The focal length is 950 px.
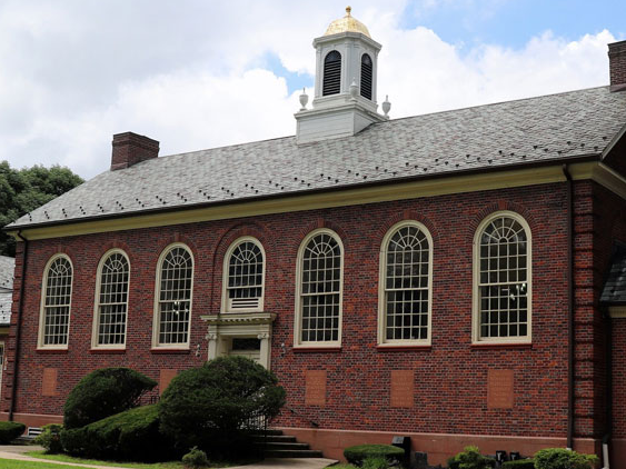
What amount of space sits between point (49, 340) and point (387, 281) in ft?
38.8

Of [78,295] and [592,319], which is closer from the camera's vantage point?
[592,319]

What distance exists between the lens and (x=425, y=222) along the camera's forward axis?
21.7 meters

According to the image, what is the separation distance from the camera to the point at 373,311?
22084mm

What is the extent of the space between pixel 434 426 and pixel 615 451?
3.77 m

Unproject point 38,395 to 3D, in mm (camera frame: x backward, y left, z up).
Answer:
(-28271, 8195, -4793)

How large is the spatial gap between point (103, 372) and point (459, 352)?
8.72 metres

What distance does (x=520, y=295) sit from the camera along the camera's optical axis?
2027cm

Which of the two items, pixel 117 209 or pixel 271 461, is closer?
pixel 271 461

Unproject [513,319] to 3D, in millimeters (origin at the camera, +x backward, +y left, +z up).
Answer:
(-20343, -4274, -1816)

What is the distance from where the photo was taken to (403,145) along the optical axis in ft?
81.2

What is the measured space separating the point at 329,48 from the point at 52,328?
11885mm

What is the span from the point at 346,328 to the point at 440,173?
14.1 feet

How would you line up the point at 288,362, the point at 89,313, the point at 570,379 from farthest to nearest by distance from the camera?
the point at 89,313 → the point at 288,362 → the point at 570,379

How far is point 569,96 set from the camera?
79.9 ft

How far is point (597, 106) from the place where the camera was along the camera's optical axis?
22.9 meters

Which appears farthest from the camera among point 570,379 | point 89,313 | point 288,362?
point 89,313

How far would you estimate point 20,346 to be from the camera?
95.4ft

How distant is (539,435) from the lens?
63.4 ft

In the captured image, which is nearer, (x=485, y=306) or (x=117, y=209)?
(x=485, y=306)

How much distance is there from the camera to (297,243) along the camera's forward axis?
23.7 meters

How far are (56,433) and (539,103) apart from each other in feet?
47.9

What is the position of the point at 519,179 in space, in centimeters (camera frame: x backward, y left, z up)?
(-2051, -444, 118)
